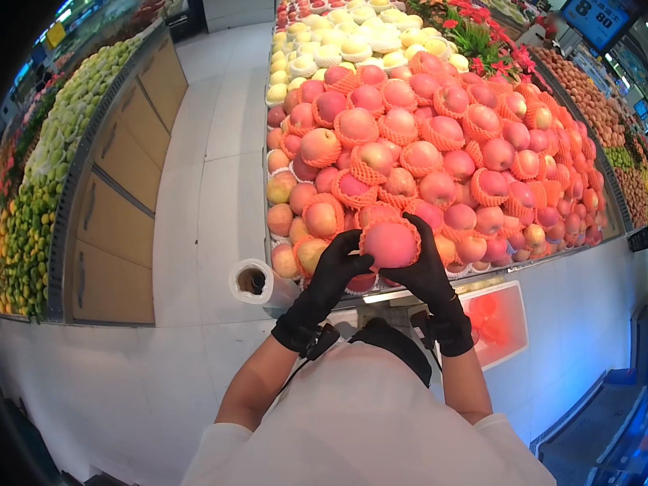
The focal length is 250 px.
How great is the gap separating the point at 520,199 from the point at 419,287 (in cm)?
42.3

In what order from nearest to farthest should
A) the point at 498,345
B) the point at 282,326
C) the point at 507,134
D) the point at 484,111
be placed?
the point at 282,326
the point at 484,111
the point at 507,134
the point at 498,345

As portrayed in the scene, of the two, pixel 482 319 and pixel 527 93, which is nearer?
pixel 527 93

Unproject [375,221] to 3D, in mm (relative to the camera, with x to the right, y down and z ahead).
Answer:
(84, -35, 400)

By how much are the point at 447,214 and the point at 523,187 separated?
0.24m

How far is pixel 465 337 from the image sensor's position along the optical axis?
0.34 metres

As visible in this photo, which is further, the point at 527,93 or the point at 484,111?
the point at 527,93

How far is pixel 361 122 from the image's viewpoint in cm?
49.9

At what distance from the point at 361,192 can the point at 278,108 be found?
439mm

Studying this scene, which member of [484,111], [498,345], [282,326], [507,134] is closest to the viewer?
[282,326]

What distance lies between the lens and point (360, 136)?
514 mm

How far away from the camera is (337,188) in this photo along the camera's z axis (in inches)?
20.84

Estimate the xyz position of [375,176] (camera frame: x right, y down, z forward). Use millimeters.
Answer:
(107, -143, 512)

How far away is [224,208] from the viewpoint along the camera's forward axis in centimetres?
181.2

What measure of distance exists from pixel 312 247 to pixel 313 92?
0.43m

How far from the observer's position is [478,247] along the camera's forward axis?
55.2cm

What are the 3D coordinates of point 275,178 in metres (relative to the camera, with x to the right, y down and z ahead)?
(-0.127, -0.168, 0.631)

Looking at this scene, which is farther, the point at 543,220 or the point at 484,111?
the point at 543,220

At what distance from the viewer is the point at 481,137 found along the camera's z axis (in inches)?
19.11

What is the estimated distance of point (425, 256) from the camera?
375 millimetres

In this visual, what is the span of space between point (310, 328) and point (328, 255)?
122 mm

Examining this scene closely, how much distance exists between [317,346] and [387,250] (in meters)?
0.21

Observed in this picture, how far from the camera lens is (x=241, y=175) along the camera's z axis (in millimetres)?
1822
